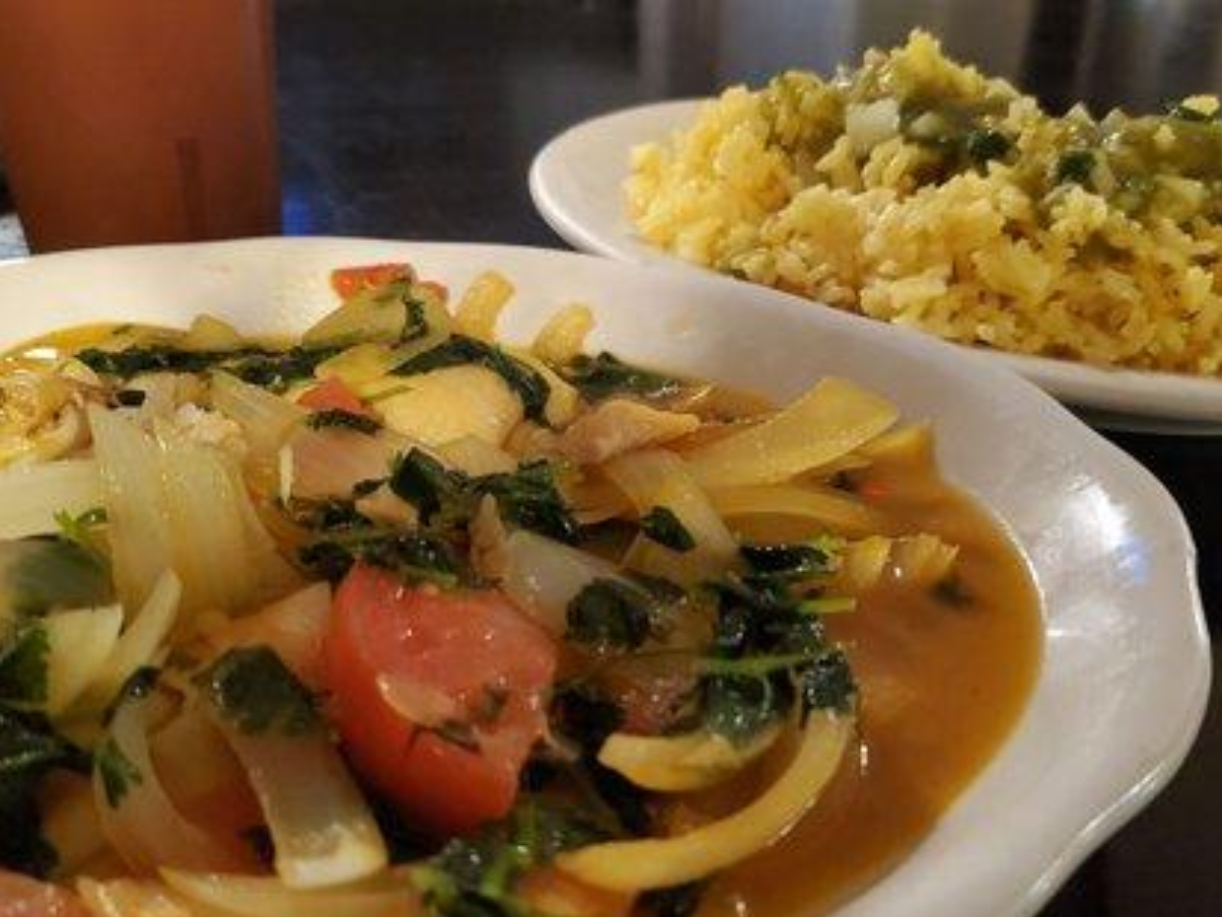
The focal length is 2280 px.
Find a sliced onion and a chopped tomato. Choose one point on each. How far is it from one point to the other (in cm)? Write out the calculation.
Sliced onion: at (726, 829), depth ~ 32.1 cm
Chopped tomato: at (436, 696), depth ~ 31.9 cm
Difference in the image plane ~ 4.5 cm
Depth difference = 32.1 - 31.9 = 0.2 cm
Straight-line distance = sqrt(difference in the image plane**2 + depth difference**2) = sqrt(4.5**2 + 0.2**2) = 4.5 cm
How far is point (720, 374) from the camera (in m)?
0.476
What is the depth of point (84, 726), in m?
0.330
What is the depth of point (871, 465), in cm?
43.0
